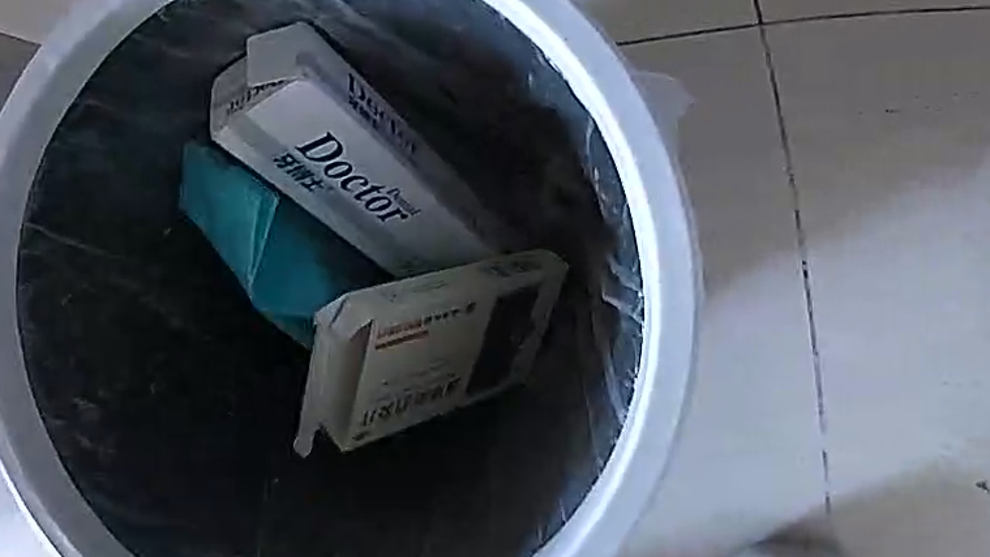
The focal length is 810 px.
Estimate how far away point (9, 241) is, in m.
0.23
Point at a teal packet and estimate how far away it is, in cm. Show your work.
Position in the image: (251, 234)
Edges: (238, 282), (294, 203)
Span in pixels = sqrt((294 - 238)**2 + (282 - 203)**2) = 97 px
Real span ~ 3.6 cm
Distance from the camera = focal length * real span / span in pixels = 810 * 3.6 / 97 = 30.1 cm
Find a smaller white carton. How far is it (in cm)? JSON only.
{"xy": [431, 347], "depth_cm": 30.2}
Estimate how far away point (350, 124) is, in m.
0.25
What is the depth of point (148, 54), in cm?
23.2
